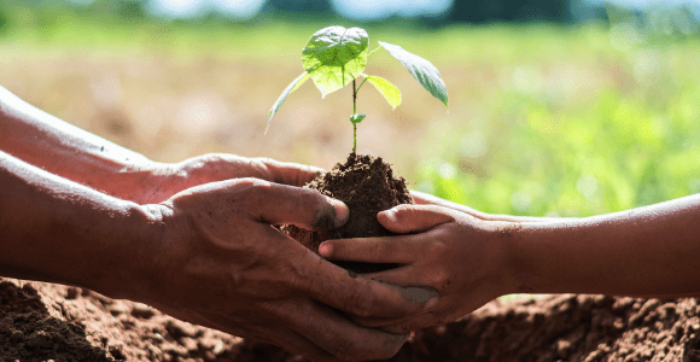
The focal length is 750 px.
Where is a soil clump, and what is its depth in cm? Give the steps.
Position in the image: (361, 202)
Edges: (316, 252), (384, 162)
Apparent size = √((384 − 316)² + (252 − 162)²) = 113 px
Actual size ≈ 8.0 cm
Distance = focal length × actual size / apparent size = 750 × 8.0 / 113 = 53.1 cm
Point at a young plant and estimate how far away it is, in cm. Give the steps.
Position in the image: (350, 63)
Edges: (302, 63), (442, 80)
Apparent size = √((442 − 302)² + (80 − 63)²) = 141 px
Actual size ≈ 9.4 cm
Distance = focal length × actual size / apparent size = 750 × 9.4 / 141 = 50.0 cm
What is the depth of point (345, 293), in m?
0.472
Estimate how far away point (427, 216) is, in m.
0.499
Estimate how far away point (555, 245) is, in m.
0.509
